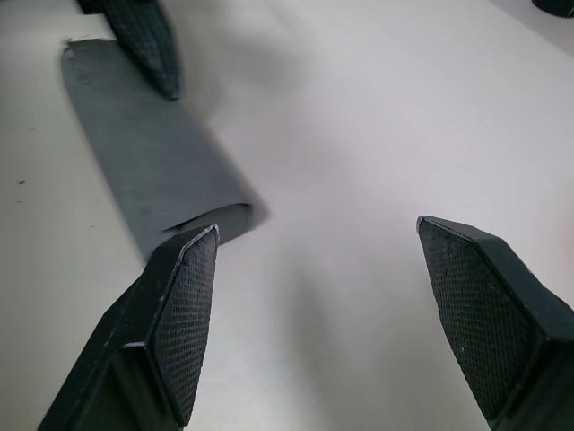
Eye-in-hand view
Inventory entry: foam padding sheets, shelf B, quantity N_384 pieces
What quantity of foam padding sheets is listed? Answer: The listed quantity is N_384 pieces.
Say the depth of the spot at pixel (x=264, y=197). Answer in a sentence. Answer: It's roughly 8.6 inches from the lens.
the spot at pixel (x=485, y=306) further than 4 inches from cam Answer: No.
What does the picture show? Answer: A flat grey object with a rounded end lies on a white surface, with a dark textured piece over it at the top left and black textured gripper fingers in the foreground.
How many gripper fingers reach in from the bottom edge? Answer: Two fingers.
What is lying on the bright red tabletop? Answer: The tabletop is white, not red.
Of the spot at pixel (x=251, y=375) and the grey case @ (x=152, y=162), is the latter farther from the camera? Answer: Yes.
